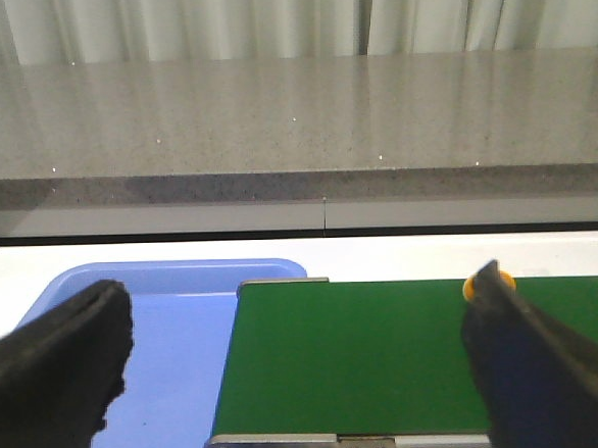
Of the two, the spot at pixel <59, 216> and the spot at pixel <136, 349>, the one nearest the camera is the spot at pixel <136, 349>.
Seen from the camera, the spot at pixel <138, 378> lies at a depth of 0.445 m.
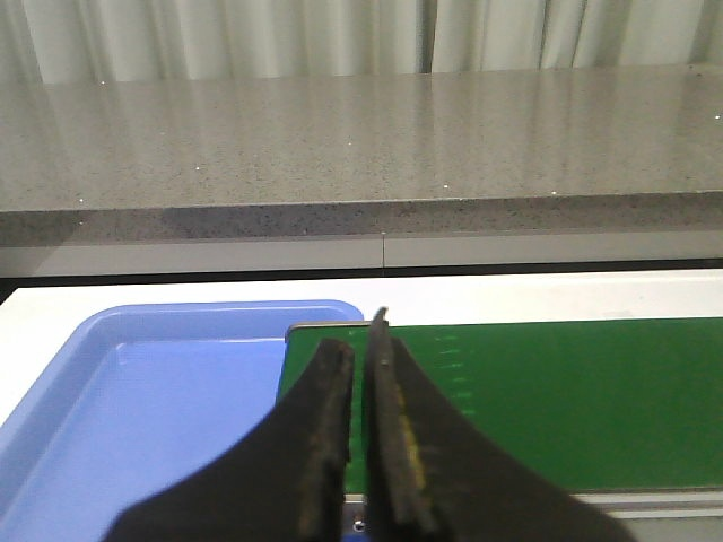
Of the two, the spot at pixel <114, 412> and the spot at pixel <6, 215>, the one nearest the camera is the spot at pixel <114, 412>.
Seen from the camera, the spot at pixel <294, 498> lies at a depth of 0.059 m.
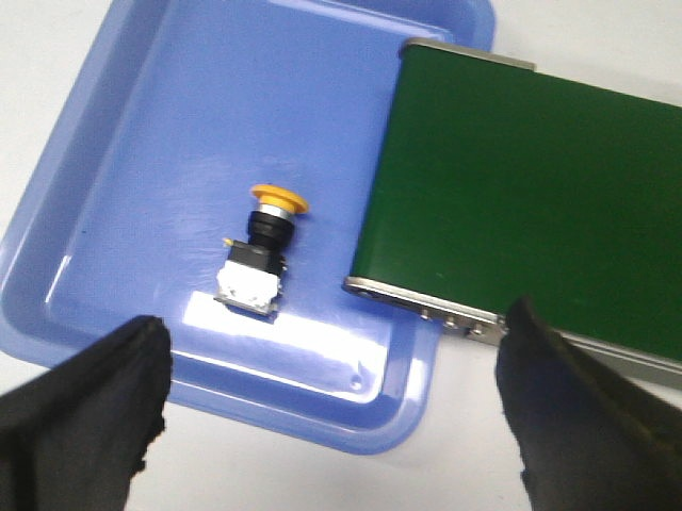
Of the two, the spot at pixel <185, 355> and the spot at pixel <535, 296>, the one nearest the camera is the spot at pixel <535, 296>.
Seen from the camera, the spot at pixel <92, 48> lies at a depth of 0.351 m.
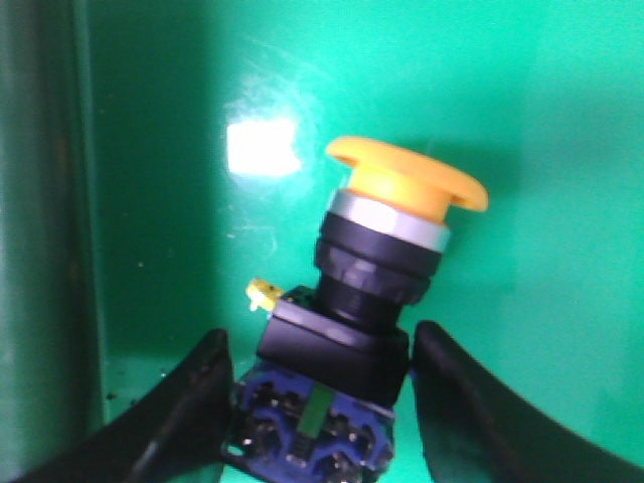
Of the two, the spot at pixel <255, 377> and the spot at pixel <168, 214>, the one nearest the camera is the spot at pixel <255, 377>.
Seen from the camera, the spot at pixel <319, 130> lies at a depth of 0.146 m.
